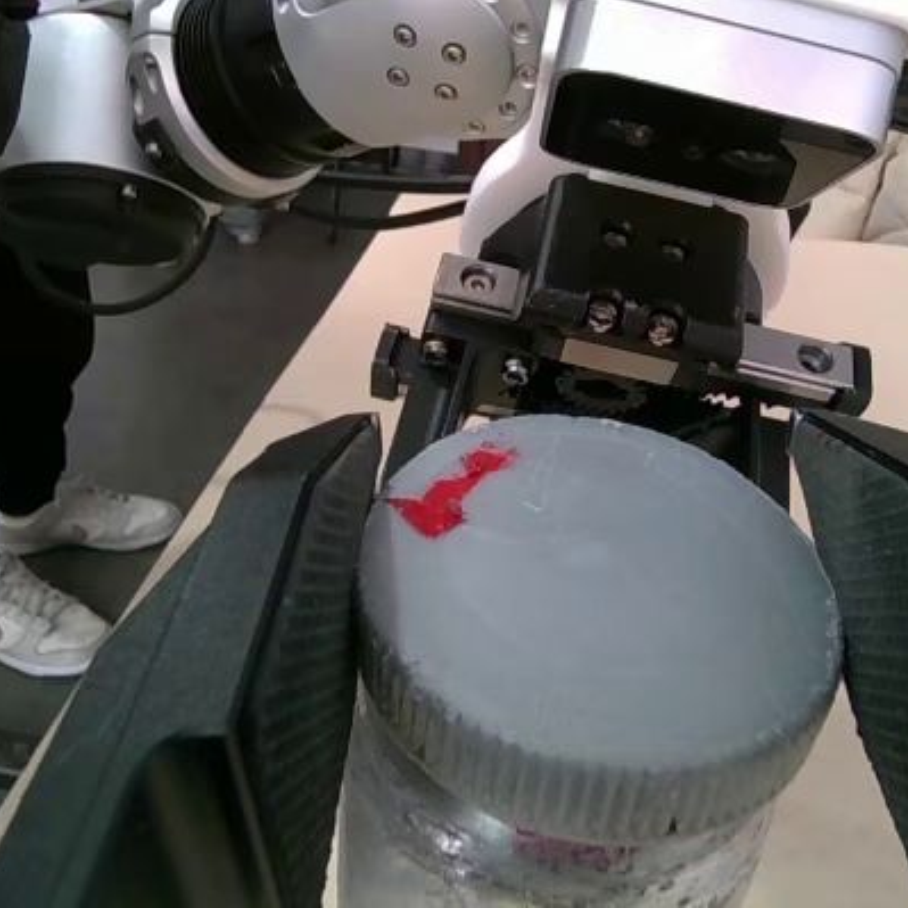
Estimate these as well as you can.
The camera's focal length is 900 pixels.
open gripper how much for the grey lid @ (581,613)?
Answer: about 4.4 cm
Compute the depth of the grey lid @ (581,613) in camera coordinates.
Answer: about 8.0 cm
